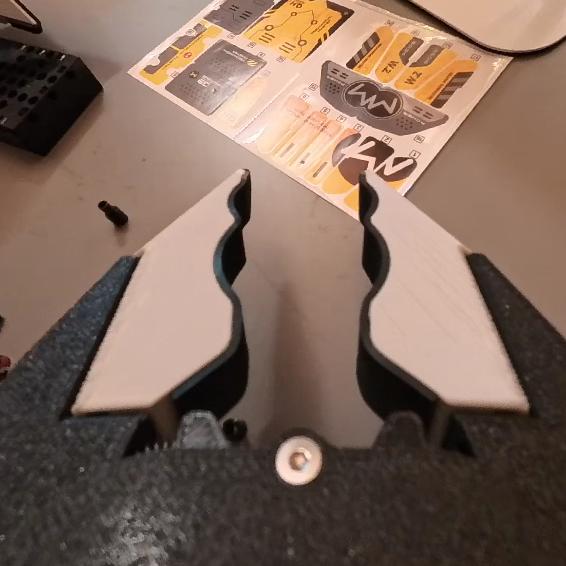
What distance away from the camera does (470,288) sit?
3.28 inches

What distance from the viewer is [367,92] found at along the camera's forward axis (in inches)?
7.80

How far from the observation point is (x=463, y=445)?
0.07 meters

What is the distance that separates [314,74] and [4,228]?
0.19 metres

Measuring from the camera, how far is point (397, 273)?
88 mm

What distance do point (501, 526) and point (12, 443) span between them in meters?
0.07

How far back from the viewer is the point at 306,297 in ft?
0.56

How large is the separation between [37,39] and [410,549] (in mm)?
352

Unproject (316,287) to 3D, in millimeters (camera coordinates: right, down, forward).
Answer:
(16, 0, 171)

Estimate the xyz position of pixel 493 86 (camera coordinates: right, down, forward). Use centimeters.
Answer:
(11.2, -10.4, 18.3)

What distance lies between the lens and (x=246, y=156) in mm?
200

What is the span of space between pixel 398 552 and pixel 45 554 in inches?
1.56

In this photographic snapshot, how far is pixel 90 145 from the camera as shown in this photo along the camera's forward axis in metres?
0.22

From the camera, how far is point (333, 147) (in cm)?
19.1

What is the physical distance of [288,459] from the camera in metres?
0.06

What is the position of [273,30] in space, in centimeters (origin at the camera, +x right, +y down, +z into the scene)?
(-0.5, -16.3, 22.7)
